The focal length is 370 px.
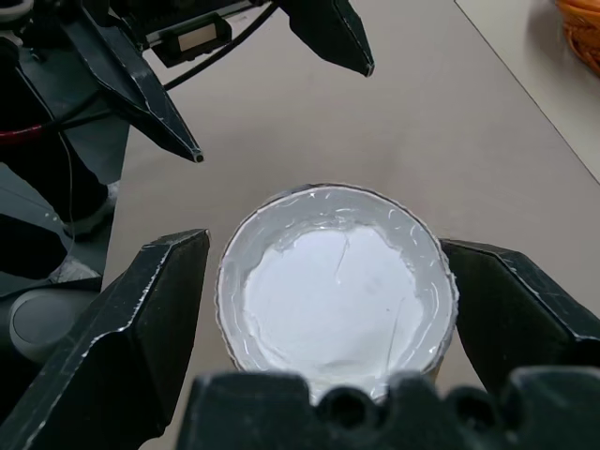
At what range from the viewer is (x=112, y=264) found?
276 millimetres

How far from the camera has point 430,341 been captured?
0.074m

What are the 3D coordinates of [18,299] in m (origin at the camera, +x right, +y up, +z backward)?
(-0.306, -0.085, -0.404)

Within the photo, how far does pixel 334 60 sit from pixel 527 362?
13.5 centimetres

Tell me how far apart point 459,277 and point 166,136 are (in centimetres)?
9.2

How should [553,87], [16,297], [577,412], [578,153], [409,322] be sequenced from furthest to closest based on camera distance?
[16,297] → [553,87] → [578,153] → [409,322] → [577,412]

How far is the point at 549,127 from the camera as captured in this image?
0.327m

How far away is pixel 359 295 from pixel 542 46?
1.463 ft

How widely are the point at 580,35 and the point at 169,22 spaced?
37.5 centimetres

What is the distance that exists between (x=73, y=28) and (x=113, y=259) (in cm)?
19.3

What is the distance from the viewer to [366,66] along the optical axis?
0.146 m

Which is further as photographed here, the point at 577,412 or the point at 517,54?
the point at 517,54

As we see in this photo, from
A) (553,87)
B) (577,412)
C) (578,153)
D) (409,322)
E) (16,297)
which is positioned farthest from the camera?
(16,297)

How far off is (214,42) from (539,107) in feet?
1.037

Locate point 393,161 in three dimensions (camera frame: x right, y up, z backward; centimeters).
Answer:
(8.3, 5.2, -31.7)

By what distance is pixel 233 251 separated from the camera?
87 mm

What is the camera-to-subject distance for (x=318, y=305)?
81 mm

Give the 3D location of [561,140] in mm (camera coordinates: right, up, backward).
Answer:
(228, 71, -317)

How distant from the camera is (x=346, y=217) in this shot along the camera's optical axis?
0.092 metres

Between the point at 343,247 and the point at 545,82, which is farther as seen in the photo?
the point at 545,82

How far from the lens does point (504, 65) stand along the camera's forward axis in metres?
0.382

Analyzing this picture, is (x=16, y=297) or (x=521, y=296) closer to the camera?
(x=521, y=296)

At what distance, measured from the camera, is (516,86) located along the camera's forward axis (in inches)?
14.20
